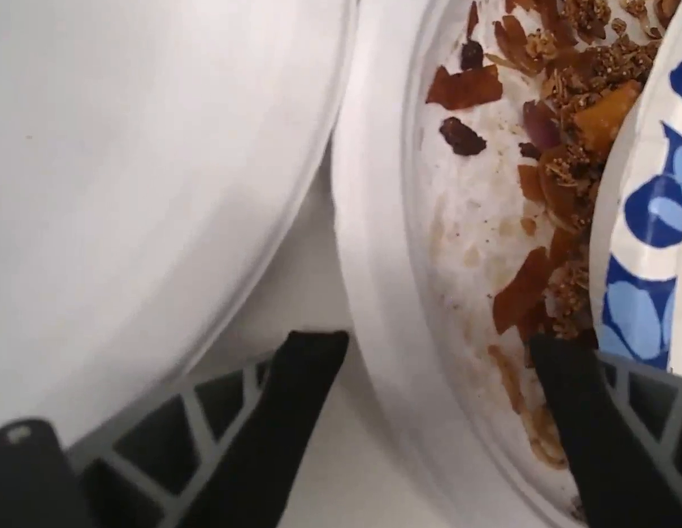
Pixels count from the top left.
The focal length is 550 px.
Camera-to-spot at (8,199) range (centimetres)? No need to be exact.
11 cm
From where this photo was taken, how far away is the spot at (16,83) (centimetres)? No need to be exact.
11 cm
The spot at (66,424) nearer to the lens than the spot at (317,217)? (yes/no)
Yes
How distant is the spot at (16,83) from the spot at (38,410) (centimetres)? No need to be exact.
6 cm
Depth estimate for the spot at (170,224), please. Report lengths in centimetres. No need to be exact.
11 cm
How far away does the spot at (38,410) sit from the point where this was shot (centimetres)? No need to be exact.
10 cm
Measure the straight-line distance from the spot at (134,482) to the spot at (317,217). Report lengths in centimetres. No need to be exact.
8 cm
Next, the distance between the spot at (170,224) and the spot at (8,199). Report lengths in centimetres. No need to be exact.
3 cm
